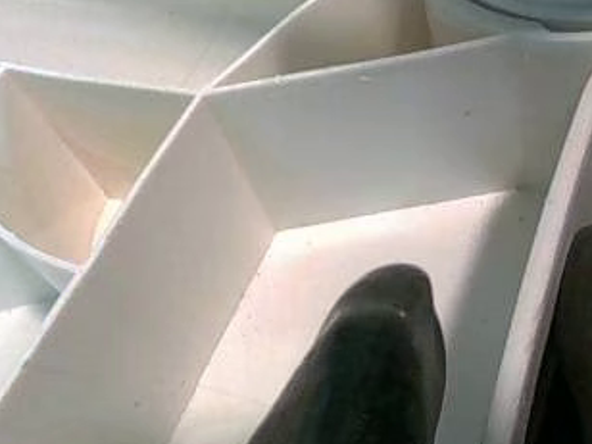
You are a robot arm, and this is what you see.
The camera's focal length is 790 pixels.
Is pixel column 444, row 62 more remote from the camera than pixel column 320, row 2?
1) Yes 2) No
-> 2
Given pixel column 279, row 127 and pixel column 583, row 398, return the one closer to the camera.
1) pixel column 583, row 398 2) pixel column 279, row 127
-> 1
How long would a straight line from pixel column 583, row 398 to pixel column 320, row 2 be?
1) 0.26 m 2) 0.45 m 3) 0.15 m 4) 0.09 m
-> 4
